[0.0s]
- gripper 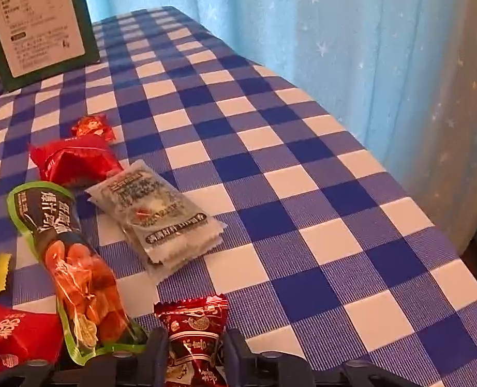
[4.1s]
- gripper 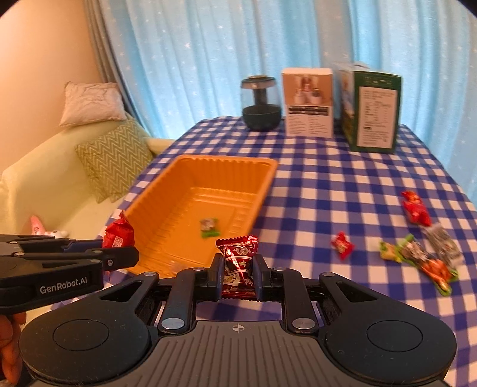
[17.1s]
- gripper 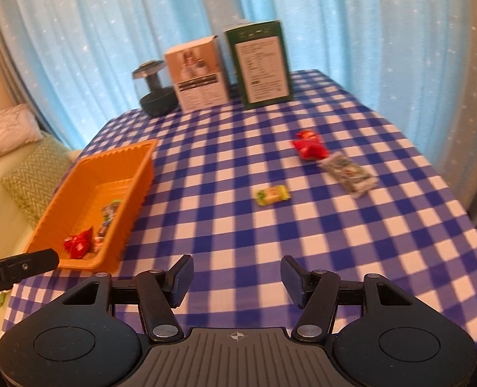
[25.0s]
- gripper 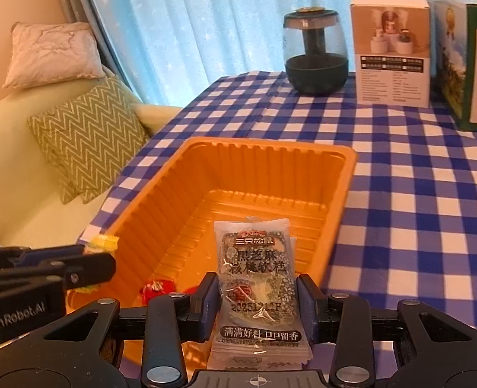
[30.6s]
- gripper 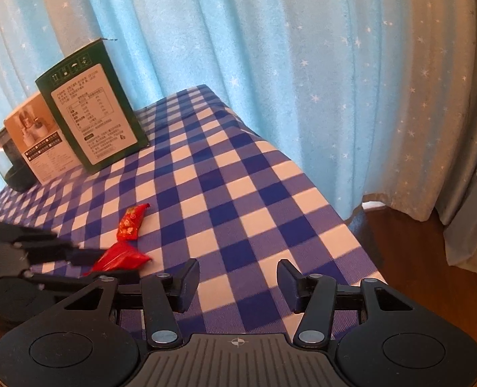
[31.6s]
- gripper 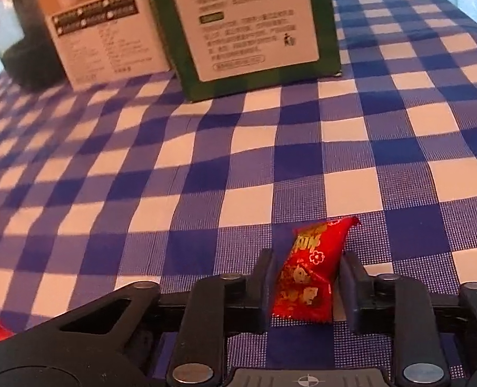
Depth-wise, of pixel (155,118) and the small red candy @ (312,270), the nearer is the small red candy @ (312,270).
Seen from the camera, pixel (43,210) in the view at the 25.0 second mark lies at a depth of 113.9 centimeters.
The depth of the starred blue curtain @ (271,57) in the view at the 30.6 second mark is 59.7 centimeters.
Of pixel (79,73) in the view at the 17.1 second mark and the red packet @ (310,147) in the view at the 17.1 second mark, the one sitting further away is pixel (79,73) in the view at the 17.1 second mark.
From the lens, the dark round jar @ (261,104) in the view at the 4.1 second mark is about 63.4 centimeters away.
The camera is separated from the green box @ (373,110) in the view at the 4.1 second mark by 40.8 centimeters.
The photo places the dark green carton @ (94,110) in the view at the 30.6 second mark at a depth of 33.4 centimeters.
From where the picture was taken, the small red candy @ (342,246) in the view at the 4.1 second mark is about 28.3 centimeters away.
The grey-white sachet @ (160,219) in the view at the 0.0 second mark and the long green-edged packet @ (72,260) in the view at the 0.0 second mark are 5.4 centimeters apart.
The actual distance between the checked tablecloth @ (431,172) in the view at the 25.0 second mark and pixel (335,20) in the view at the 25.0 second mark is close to 34.5 centimeters.
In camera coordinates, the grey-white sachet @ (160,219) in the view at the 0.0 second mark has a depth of 20.2 centimeters.
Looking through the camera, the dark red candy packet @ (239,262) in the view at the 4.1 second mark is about 13.7 centimeters away.
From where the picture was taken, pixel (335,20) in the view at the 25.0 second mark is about 52.0 centimeters away.
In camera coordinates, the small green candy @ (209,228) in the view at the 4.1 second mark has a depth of 35.6 centimeters.
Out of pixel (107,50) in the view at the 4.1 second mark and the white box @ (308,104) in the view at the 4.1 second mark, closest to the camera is the white box @ (308,104) in the view at the 4.1 second mark.
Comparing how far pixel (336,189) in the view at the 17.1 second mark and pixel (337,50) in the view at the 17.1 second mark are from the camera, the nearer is pixel (336,189) in the view at the 17.1 second mark.
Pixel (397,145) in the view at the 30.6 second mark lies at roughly 84.0 centimeters from the camera.
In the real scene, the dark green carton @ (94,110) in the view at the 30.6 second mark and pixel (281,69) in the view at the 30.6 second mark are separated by 49.5 centimeters, point to point.
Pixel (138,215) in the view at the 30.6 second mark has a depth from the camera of 26.4 centimeters.
